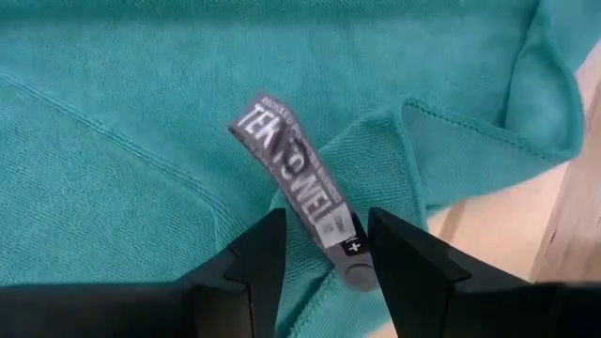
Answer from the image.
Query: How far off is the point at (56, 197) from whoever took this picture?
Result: 12 centimetres
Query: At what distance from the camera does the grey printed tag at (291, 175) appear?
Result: 11 centimetres
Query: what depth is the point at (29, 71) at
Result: 13 centimetres
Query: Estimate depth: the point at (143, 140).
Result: 13 centimetres
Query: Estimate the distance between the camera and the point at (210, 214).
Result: 13 centimetres
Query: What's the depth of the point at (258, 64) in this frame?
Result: 14 centimetres
